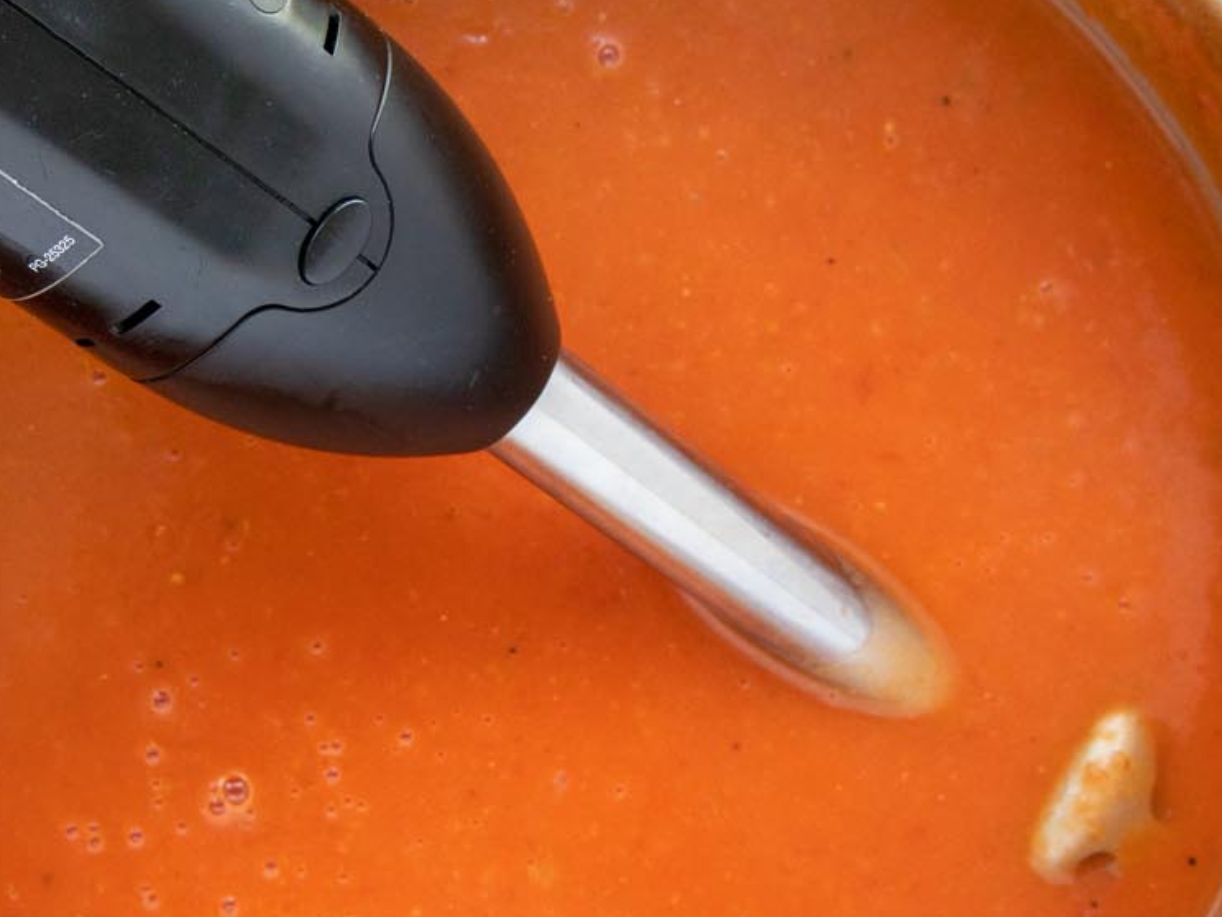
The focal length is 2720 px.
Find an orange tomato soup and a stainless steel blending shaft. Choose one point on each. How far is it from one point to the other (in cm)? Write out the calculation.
Orange tomato soup: at (488, 709), depth ≈ 45.5 cm
Stainless steel blending shaft: at (726, 548), depth ≈ 42.6 cm
Offset across the image ≈ 4.6 cm
Depth offset = 45.5 − 42.6 = 2.9 cm
Distance = √(offset across the image² + depth offset²) = √(4.6² + 2.9²) = 5.4 cm
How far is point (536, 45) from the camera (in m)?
0.46
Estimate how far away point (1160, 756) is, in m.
0.47
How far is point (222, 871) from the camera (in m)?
0.46
